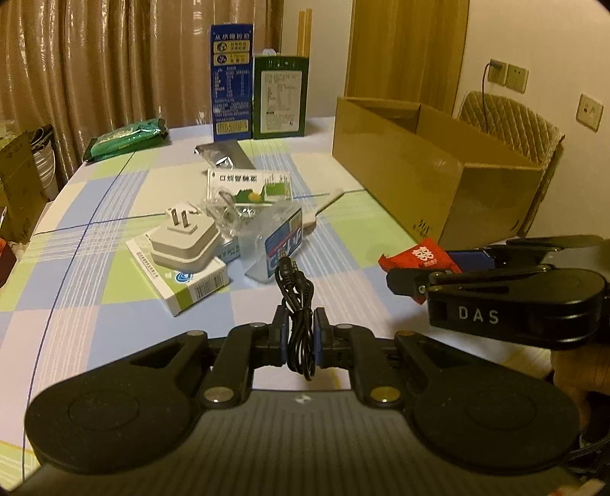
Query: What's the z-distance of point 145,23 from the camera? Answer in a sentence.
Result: Seen from the camera, point 145,23 lies at a depth of 94.0 cm.
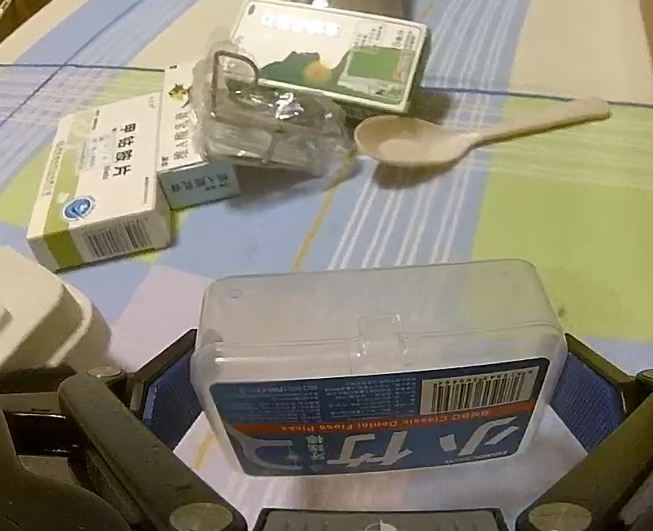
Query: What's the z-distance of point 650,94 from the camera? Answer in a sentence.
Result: Seen from the camera, point 650,94 lies at a depth of 32.2 cm.
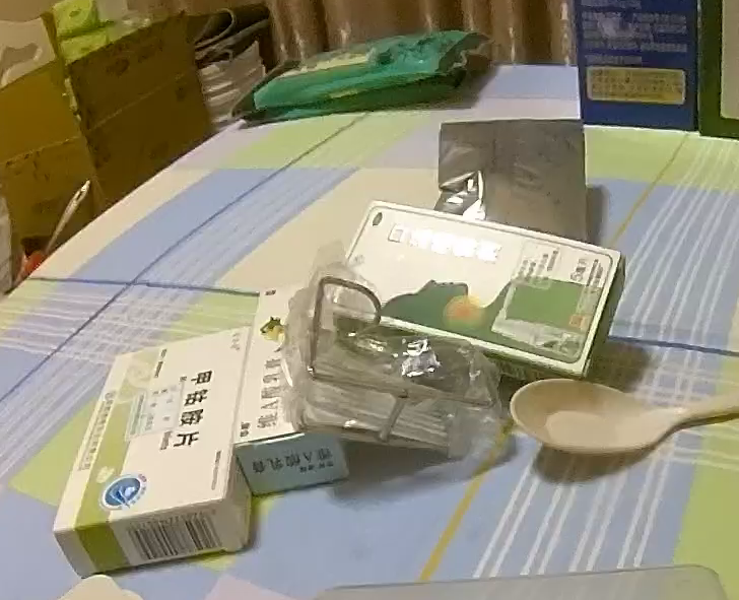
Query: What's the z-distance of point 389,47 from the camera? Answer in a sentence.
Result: Seen from the camera, point 389,47 lies at a depth of 68.2 cm.
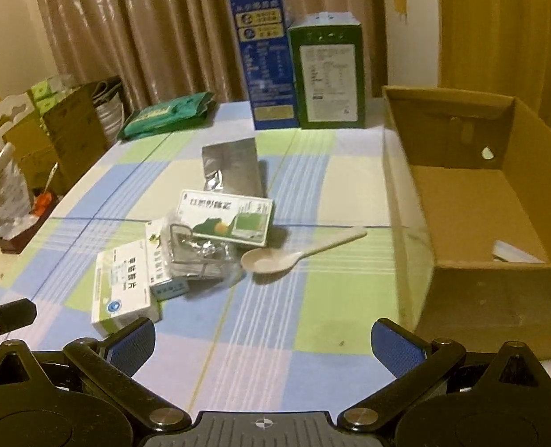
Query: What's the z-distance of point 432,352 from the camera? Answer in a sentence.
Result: Seen from the camera, point 432,352 lies at a depth of 8.5 cm.
